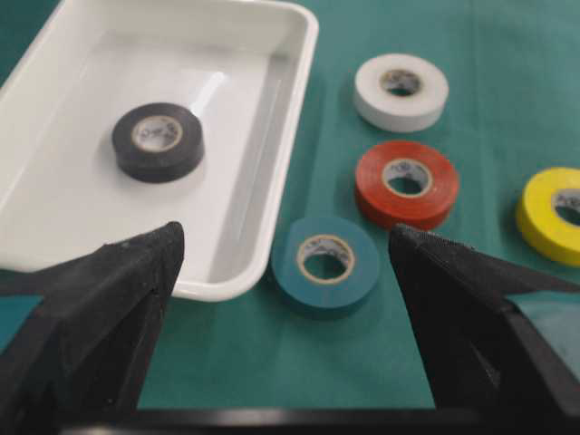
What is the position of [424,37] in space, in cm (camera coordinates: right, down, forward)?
(13.3, -16.4, 53.6)

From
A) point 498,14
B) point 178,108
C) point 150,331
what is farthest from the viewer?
point 498,14

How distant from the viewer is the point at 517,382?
0.096 metres

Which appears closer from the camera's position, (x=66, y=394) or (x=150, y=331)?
(x=66, y=394)

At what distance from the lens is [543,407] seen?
0.088 m

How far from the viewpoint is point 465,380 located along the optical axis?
0.126m

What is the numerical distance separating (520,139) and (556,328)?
1.333 feet

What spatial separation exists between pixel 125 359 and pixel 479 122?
41.0cm

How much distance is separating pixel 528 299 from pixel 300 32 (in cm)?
42.3

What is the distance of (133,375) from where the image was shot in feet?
0.417

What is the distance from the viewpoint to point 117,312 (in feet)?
0.368

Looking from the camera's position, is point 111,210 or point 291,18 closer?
point 111,210

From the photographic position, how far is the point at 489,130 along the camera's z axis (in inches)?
18.35

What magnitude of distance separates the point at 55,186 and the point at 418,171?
266 millimetres

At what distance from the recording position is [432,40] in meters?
0.535

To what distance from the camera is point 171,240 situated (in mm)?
151

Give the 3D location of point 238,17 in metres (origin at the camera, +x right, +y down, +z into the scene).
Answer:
(-0.037, -0.171, 0.504)

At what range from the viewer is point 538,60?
1.711 feet

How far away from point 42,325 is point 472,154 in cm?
41.1

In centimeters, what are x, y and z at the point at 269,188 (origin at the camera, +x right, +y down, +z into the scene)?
(-0.8, -1.6, 37.4)

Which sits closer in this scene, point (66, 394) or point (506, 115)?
point (66, 394)

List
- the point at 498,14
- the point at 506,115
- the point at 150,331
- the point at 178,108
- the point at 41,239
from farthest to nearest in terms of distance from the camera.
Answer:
the point at 498,14 > the point at 506,115 > the point at 178,108 > the point at 41,239 > the point at 150,331

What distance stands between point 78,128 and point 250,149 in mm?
139
